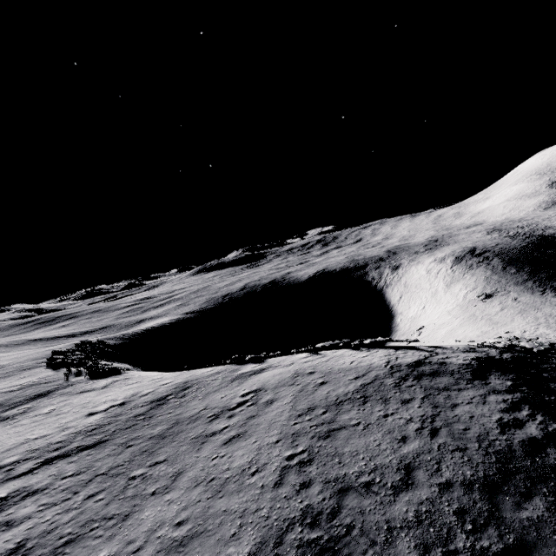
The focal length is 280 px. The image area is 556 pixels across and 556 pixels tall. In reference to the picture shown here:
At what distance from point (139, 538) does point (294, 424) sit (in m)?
6.31

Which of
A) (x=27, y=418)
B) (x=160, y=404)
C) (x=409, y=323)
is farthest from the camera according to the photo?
(x=409, y=323)

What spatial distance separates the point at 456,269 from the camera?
224ft

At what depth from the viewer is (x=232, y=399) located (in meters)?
15.5

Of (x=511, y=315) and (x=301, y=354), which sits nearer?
(x=301, y=354)

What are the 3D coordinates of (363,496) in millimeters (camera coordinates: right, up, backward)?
(2559, -6533, -8312)

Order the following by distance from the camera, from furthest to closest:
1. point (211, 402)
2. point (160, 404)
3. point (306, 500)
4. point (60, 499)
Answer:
point (160, 404) → point (211, 402) → point (60, 499) → point (306, 500)

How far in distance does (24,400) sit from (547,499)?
33.0 metres

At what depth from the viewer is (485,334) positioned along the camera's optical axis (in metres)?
42.8

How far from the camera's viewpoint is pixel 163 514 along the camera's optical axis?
29.5ft

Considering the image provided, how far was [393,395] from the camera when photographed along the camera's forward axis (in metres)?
13.0

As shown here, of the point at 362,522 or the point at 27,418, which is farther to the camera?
the point at 27,418

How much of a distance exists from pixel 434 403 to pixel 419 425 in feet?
5.83

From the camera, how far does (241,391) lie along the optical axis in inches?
638

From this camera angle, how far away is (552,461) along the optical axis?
28.3ft

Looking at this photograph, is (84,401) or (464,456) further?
(84,401)

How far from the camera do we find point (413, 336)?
198 ft

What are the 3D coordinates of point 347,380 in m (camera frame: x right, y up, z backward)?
(3.77, -5.55, -14.98)

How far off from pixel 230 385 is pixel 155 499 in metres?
7.87

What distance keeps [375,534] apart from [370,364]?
9.74 meters

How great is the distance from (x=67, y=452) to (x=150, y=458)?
18.3ft

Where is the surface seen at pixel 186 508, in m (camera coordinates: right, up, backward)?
(-2.98, -7.49, -9.03)

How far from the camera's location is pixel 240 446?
449 inches
